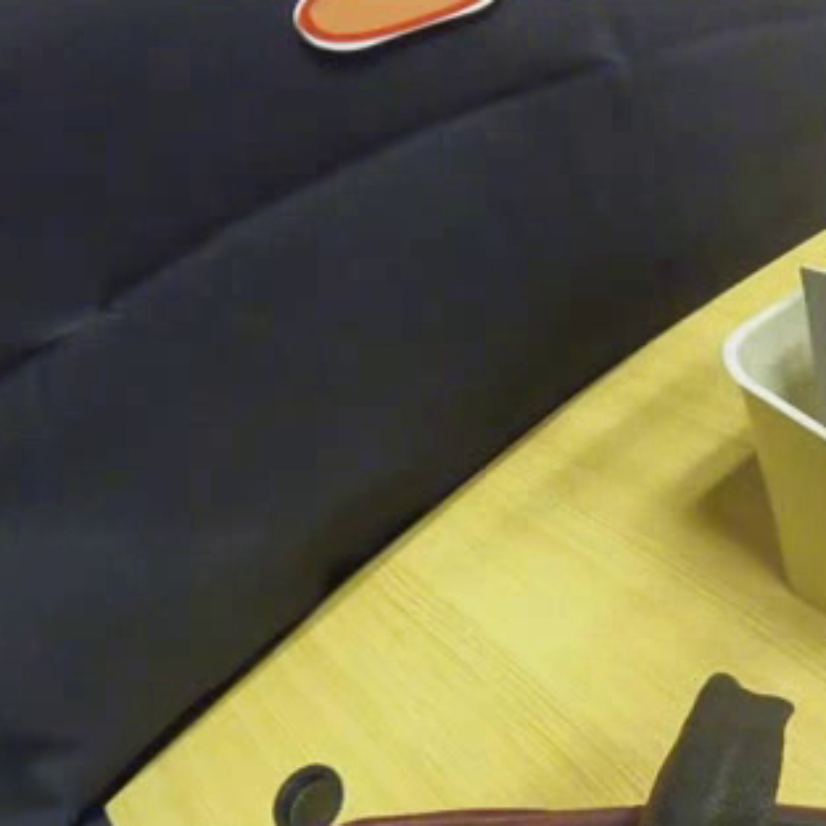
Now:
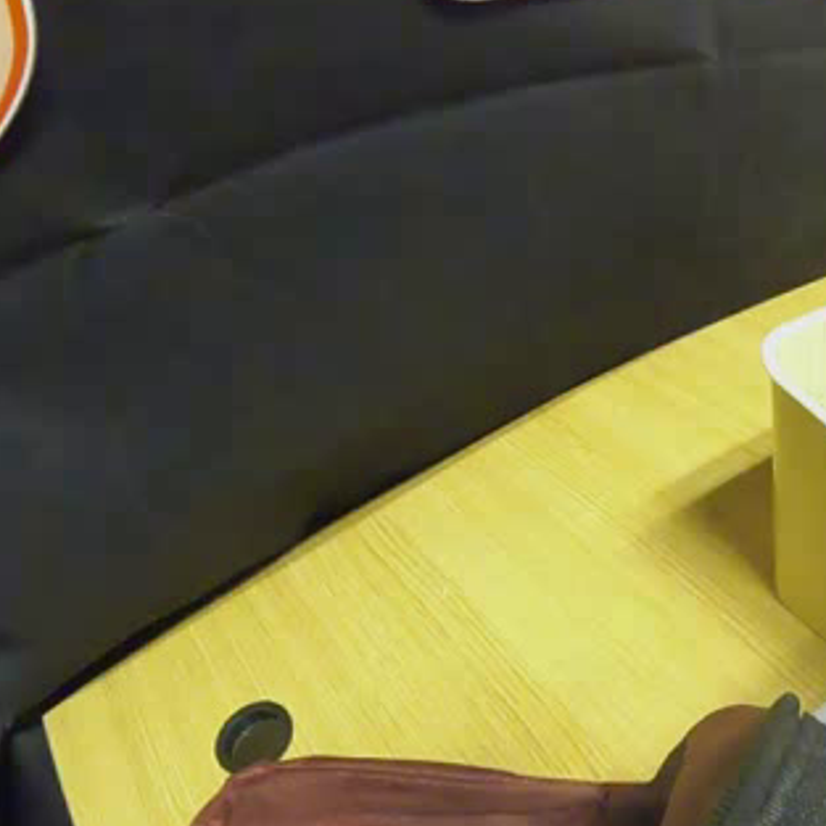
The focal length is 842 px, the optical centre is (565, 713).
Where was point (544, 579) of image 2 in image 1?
[561, 605]
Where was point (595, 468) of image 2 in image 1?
[592, 484]
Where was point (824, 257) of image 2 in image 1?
[782, 233]
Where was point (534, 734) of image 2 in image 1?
[573, 761]
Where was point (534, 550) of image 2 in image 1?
[546, 577]
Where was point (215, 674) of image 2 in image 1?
[261, 744]
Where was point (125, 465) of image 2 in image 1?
[132, 559]
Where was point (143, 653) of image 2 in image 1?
[190, 733]
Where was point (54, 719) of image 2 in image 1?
[116, 808]
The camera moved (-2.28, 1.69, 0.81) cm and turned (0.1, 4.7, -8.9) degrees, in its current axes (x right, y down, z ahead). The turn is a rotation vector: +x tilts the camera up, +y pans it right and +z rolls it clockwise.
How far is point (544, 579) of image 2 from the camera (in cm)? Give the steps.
Same point in image 1: (561, 605)
Lens distortion: too large to triangulate
Depth ≈ 56.5 cm
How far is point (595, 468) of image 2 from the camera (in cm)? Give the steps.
Same point in image 1: (592, 484)
Lens distortion: too large to triangulate
Depth ≈ 61.8 cm
